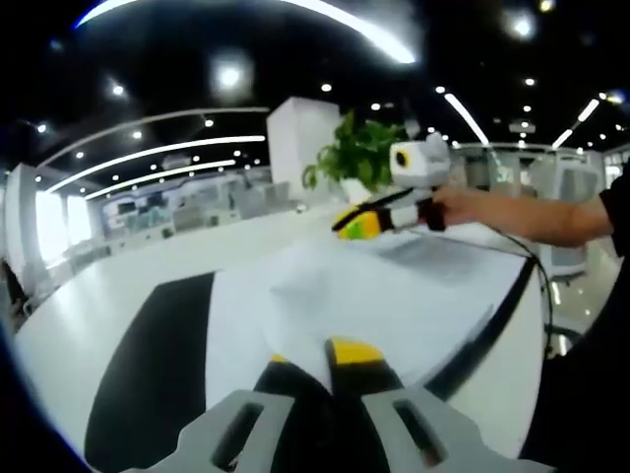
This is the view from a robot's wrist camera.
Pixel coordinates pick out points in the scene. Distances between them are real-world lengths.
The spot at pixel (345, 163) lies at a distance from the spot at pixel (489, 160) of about 197.5 inches.
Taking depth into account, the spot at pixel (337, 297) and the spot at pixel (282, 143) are 146.8 inches apart.
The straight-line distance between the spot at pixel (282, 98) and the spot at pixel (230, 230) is 142.2 inches.
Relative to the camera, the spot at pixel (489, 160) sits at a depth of 137.6 inches.
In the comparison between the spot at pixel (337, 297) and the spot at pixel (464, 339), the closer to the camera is the spot at pixel (464, 339).
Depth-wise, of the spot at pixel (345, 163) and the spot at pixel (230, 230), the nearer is the spot at pixel (345, 163).
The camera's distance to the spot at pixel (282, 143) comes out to 133.2 inches.
